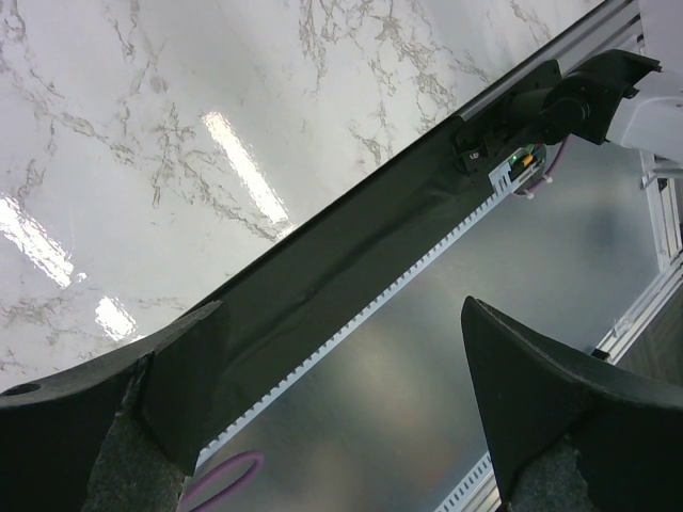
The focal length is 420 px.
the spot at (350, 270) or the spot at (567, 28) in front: spot at (350, 270)
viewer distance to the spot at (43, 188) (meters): 0.308
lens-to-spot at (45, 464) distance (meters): 0.061
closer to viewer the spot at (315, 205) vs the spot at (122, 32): spot at (122, 32)
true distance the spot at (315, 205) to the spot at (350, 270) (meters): 0.081
